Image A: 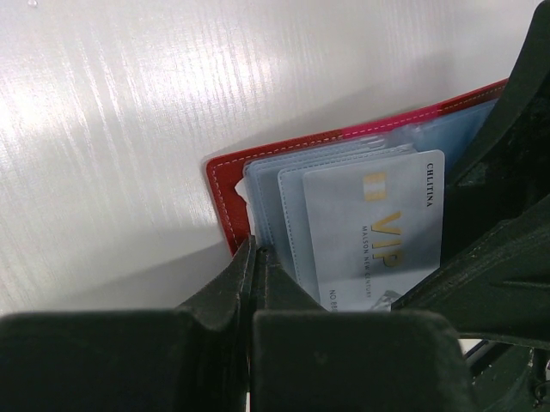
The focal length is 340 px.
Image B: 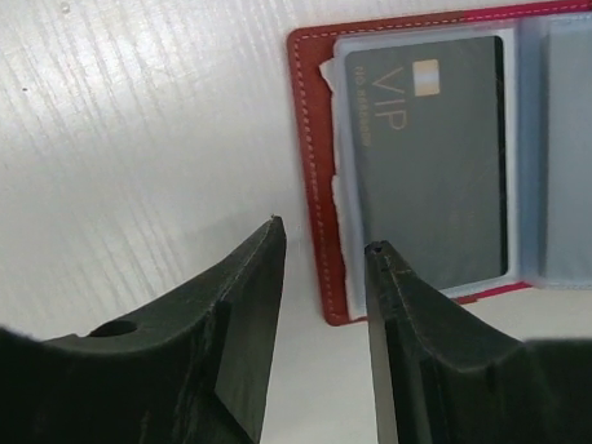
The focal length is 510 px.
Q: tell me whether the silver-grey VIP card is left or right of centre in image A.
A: Right
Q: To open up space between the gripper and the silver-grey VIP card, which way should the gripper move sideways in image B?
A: Left
